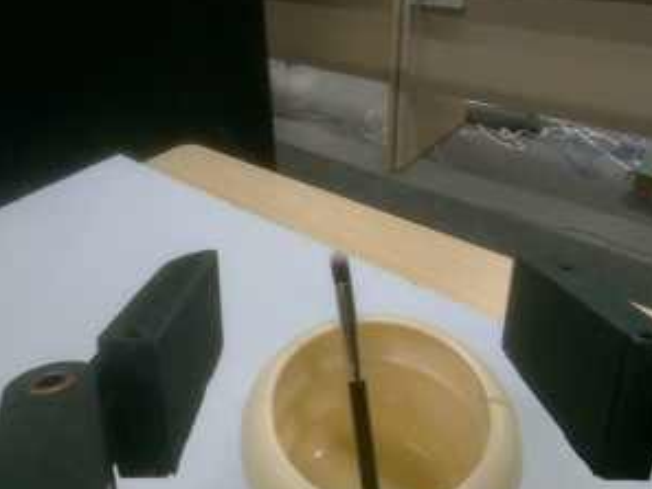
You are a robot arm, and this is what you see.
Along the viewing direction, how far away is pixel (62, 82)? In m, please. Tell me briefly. 0.81 meters, roughly.
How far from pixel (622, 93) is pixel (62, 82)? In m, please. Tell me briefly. 1.38 meters or so.
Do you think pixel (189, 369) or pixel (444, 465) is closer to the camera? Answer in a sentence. It's pixel (189, 369).
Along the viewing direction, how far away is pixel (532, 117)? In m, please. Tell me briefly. 2.11 meters.
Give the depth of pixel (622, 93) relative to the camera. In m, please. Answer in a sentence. It's about 1.33 meters away.
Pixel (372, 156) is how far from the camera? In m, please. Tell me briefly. 1.97 meters, roughly.
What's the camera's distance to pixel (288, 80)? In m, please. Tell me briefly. Somewhere near 2.60 meters.
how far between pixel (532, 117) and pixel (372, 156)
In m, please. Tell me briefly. Somewhere around 0.76 meters.
